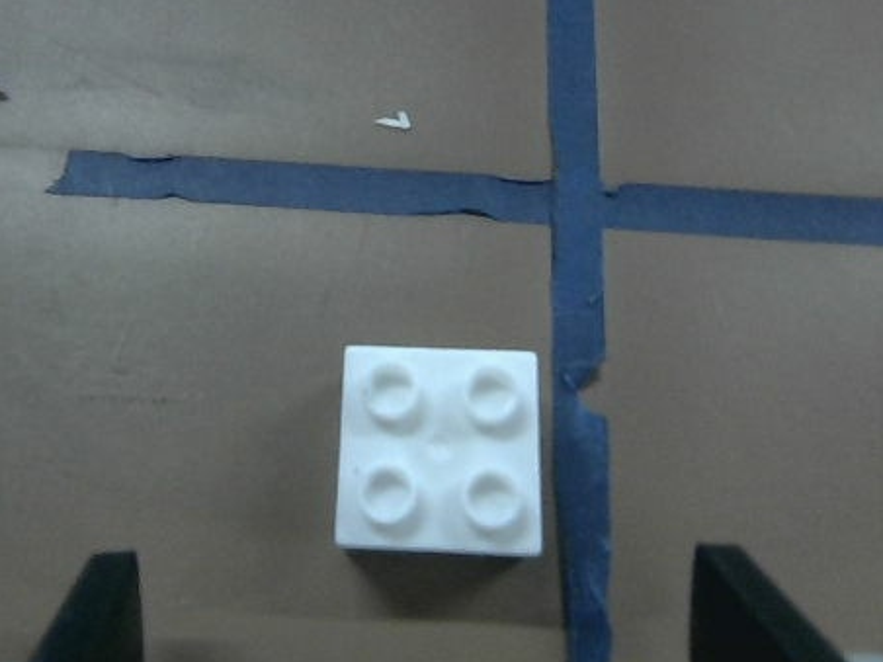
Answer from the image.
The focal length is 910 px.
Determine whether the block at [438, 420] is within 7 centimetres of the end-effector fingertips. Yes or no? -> yes
